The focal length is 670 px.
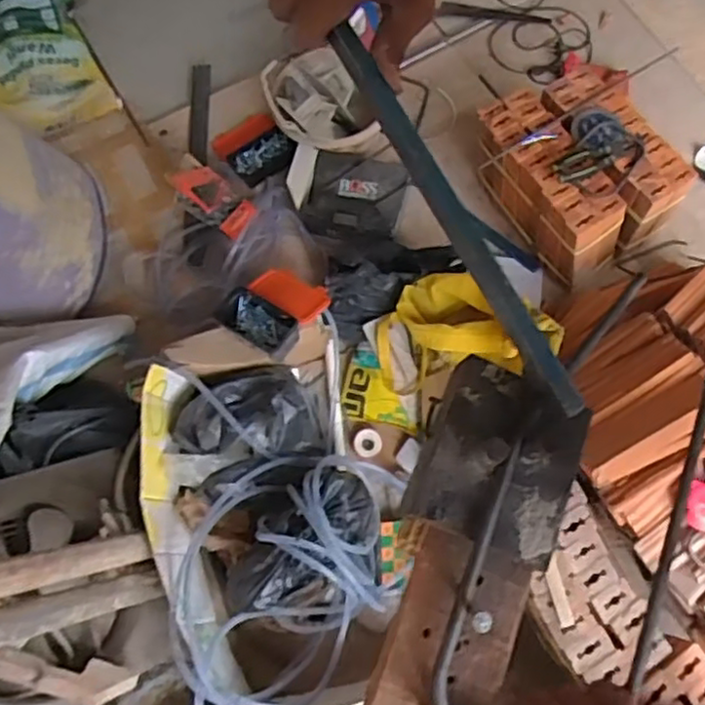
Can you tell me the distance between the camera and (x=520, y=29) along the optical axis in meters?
1.55

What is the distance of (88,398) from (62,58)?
770 mm

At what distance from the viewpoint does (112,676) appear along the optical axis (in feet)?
3.64

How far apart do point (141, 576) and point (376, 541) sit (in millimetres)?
354

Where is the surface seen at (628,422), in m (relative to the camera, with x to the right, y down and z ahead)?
(0.434, 0.105, 1.022)

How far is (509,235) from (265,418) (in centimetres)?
63.6

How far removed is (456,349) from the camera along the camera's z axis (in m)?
1.22

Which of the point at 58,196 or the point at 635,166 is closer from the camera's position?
the point at 635,166

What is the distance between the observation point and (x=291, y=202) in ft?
4.62

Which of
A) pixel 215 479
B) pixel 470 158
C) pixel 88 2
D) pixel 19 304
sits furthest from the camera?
pixel 88 2

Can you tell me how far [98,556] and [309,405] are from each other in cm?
37.8

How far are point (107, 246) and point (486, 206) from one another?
796 millimetres

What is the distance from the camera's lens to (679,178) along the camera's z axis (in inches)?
46.08

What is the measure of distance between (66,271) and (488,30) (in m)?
1.09

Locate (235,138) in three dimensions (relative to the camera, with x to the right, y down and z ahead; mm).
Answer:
(-257, -497, 1542)

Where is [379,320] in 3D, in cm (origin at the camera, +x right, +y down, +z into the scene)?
(6.2, -7.1, 131.7)

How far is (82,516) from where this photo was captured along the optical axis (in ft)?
4.07

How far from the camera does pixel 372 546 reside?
1.18m

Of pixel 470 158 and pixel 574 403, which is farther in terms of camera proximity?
pixel 470 158

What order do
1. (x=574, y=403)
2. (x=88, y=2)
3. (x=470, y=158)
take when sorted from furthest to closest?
(x=88, y=2) → (x=470, y=158) → (x=574, y=403)

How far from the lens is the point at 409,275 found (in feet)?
4.27

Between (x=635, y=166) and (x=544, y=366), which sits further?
(x=635, y=166)

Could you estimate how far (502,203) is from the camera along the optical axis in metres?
1.36
